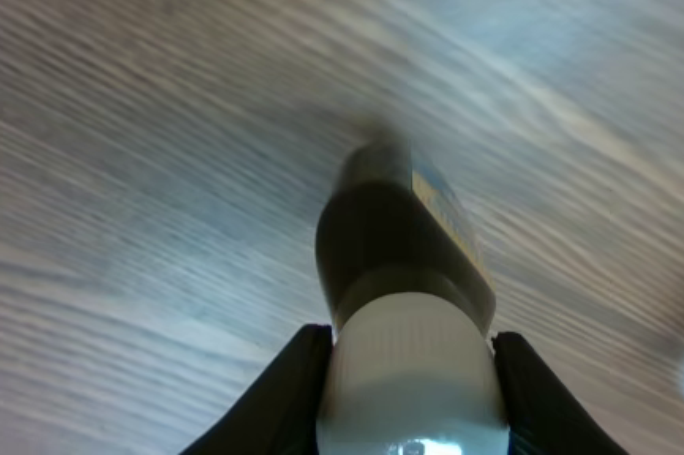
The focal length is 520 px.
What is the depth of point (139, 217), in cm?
20.6
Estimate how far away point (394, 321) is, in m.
0.087
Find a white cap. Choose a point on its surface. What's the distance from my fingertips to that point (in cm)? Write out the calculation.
Where the fingertips would meet: pixel (405, 354), depth ≈ 9.5 cm
White cap: pixel (413, 397), depth ≈ 7.7 cm
Ahead = object depth - fingertip depth = 7.7 - 9.5 = -1.8 cm
Right of the fingertips ≈ 0.1 cm
Down from the fingertips ≈ 0.0 cm
Total distance = sqrt(ahead^2 + right^2 + down^2) = sqrt((-1.8)^2 + 0.1^2 + 0.0^2) = 1.8 cm
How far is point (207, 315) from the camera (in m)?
0.223
